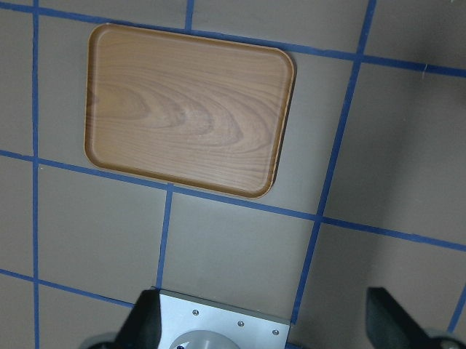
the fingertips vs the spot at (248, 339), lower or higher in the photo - Higher
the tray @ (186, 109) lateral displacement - Left 87mm
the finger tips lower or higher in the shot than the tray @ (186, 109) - Lower
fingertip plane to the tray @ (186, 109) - 362mm
